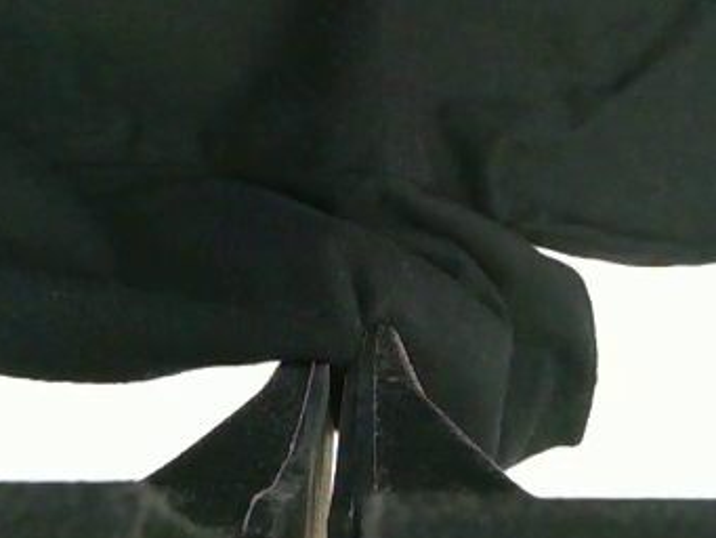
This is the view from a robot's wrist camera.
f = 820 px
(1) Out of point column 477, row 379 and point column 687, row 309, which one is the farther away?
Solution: Point column 687, row 309.
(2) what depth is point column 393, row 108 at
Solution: 21.6 centimeters.
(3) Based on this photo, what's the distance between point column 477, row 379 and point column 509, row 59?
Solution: 8.9 centimeters.
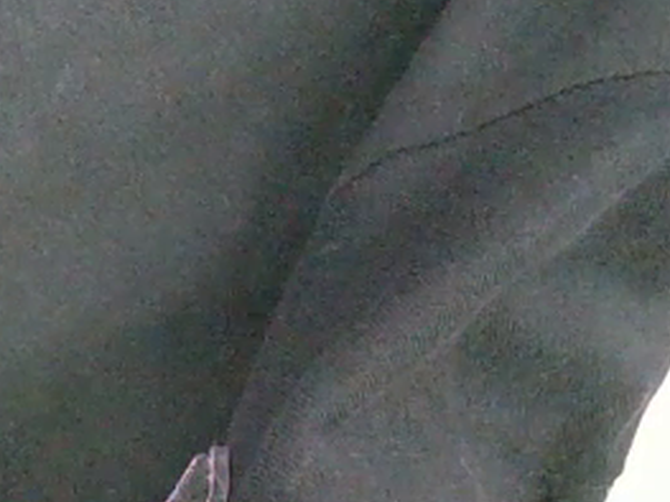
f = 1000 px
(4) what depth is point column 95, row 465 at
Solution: 18.5 centimeters.
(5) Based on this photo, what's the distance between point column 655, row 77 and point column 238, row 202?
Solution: 7.2 centimeters.
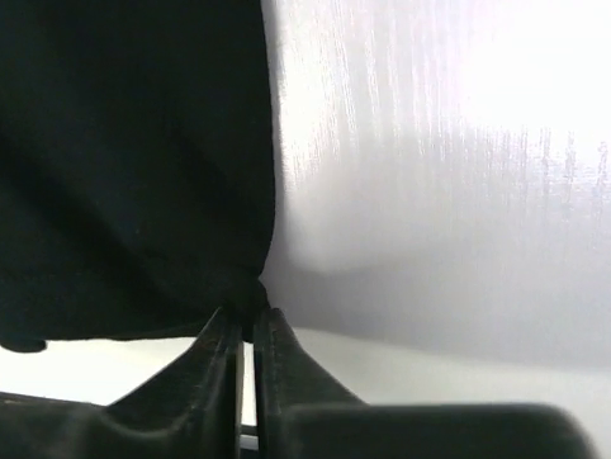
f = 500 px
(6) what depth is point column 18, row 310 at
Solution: 16.6 centimeters.
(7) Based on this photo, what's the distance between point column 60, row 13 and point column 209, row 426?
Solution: 10.5 centimeters.
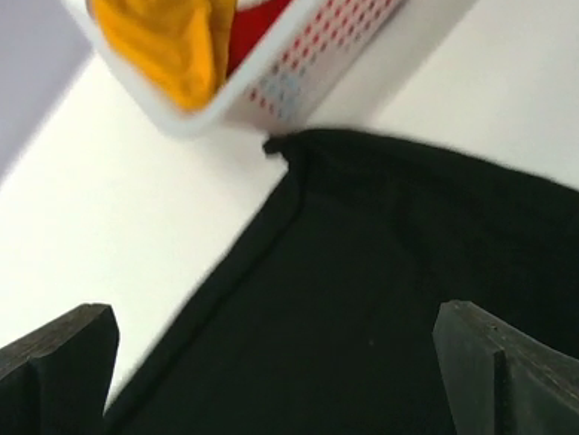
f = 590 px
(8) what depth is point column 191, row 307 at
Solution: 44.8 centimeters.
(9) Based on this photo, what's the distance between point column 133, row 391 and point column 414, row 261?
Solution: 25.1 centimeters.
